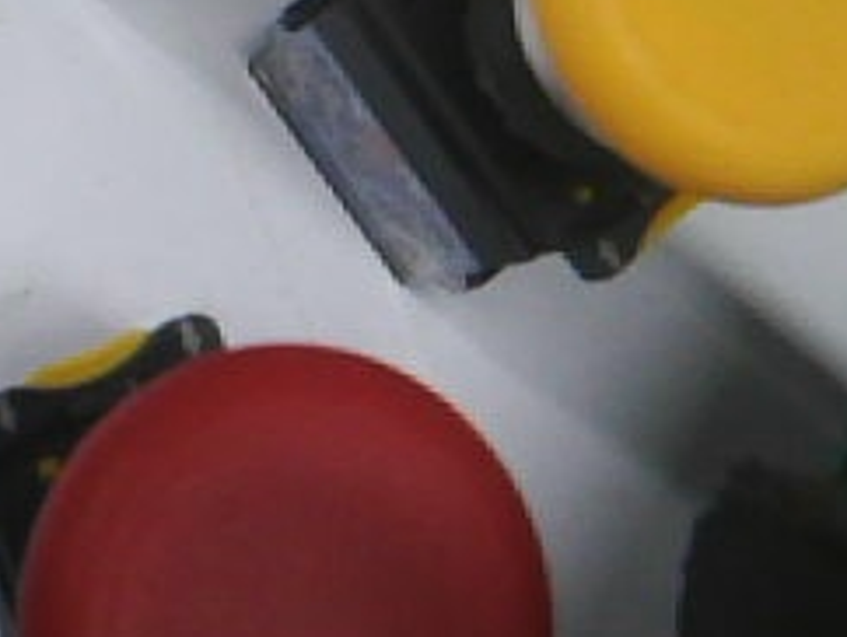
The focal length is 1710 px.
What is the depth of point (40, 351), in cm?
19.2
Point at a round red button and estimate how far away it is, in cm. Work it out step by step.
Position in the image: (281, 582)
Opposite edges: (22, 633), (547, 633)
Apparent size = 547 - 22 = 525 px
Actual size ≈ 3.7 cm
Distance from the camera = focal length × actual size / apparent size = 1710 × 3.7 / 525 = 12.1 cm
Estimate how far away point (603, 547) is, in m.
0.206
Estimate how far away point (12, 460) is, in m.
0.153
